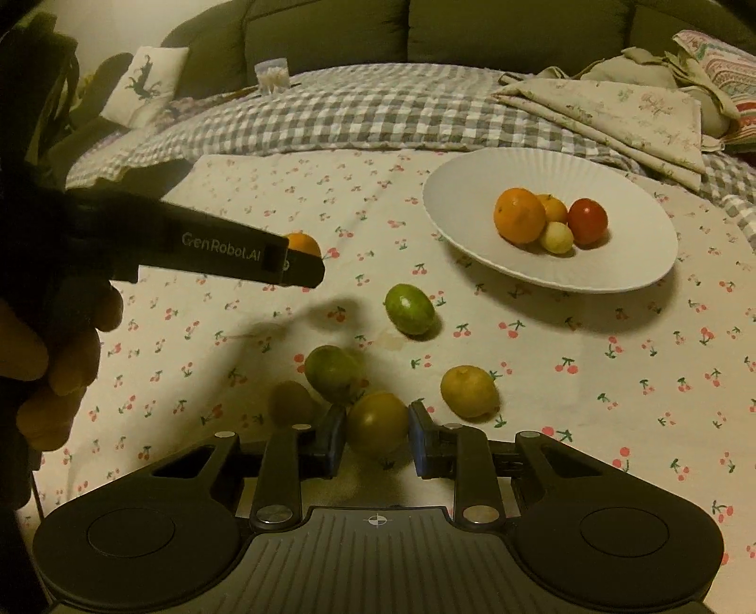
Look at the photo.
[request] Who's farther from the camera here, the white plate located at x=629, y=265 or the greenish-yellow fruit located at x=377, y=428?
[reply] The white plate.
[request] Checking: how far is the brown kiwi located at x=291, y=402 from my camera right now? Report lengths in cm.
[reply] Approx. 17.8 centimeters.
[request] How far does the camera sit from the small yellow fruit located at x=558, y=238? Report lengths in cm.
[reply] Approx. 23.3 centimeters.
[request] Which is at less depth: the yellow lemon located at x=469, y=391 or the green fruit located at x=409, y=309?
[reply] The yellow lemon.
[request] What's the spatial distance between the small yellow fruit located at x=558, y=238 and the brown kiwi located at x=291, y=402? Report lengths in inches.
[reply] Approx. 8.5 inches.
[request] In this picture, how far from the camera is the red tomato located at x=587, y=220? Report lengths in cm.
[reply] Approx. 22.9 centimeters.
